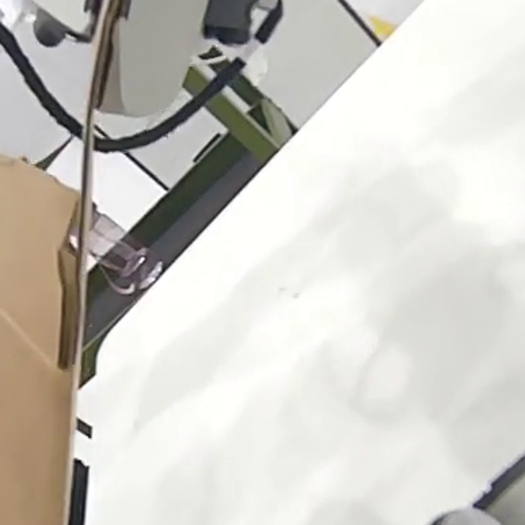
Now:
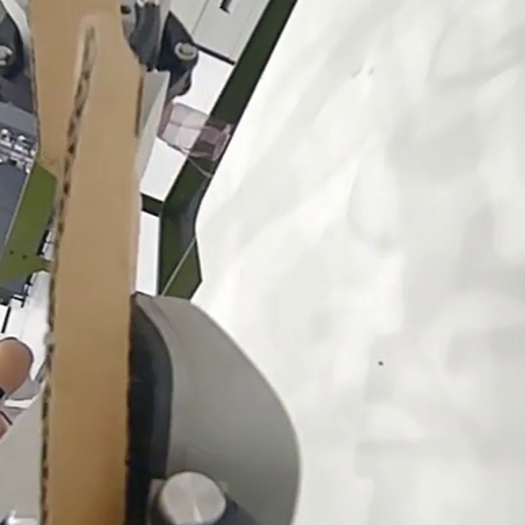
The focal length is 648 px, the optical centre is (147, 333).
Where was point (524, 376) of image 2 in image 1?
out of view
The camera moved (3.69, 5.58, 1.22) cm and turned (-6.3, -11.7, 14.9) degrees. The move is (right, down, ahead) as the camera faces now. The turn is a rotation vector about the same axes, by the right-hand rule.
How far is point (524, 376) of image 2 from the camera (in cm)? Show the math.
Match in image 1: out of view, so can't triangulate
Depth by eye ≈ 23.5 cm
